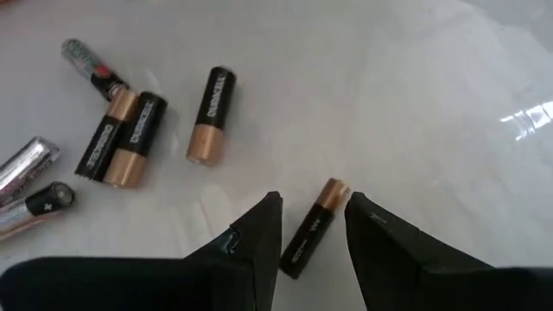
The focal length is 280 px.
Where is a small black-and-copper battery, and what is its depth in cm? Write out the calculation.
Location: (304, 240)
Endpoints: (286, 273), (341, 180)
Size in pixels = sqrt((341 - 286)^2 + (273 - 180)^2) = 108 px
Real size ≈ 4.5 cm
Depth = focal length * real size / size in pixels = 280 * 4.5 / 108 = 11.7 cm
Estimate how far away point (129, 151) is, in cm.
12.9
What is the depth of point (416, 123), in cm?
12.9
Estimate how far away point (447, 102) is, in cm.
13.0
